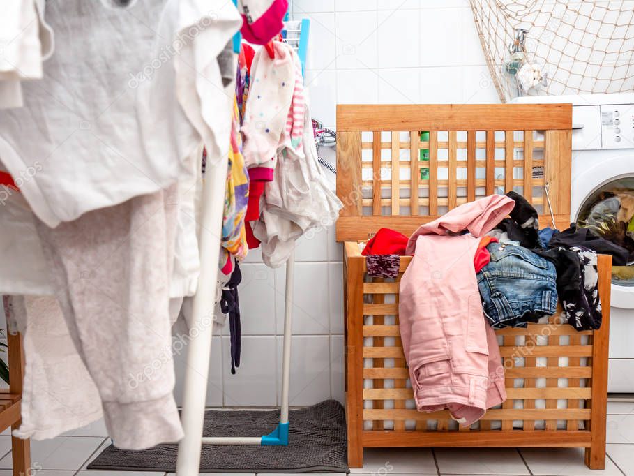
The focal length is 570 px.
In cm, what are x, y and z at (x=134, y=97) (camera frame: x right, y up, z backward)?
(-19, 14, -58)

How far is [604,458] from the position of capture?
5.43 feet

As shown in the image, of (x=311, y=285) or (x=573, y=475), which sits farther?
(x=311, y=285)

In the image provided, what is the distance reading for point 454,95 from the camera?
7.48ft

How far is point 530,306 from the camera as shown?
58.9 inches

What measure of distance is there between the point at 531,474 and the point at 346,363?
68 centimetres

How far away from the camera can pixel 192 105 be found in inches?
21.9

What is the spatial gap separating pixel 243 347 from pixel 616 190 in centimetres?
154

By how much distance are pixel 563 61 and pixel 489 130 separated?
1.77 feet

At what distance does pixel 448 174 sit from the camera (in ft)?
6.94

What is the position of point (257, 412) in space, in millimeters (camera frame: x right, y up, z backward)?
(-230, -676, -2211)

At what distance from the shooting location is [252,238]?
4.98ft

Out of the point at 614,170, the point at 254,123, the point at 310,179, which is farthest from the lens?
the point at 614,170

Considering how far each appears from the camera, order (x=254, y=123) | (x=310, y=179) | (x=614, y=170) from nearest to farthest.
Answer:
(x=254, y=123) → (x=310, y=179) → (x=614, y=170)

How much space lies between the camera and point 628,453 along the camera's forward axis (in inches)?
69.2

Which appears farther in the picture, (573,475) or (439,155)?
(439,155)

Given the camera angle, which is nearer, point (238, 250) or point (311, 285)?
point (238, 250)

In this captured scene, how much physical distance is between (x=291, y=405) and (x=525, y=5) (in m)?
1.85

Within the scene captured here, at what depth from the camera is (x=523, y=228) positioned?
1689 mm

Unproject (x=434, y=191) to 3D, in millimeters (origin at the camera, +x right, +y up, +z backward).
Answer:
(437, 172, -2124)

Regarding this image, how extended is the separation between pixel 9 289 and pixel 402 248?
1276 millimetres

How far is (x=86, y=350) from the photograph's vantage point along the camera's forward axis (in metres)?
0.61

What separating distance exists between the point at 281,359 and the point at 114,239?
5.68 feet
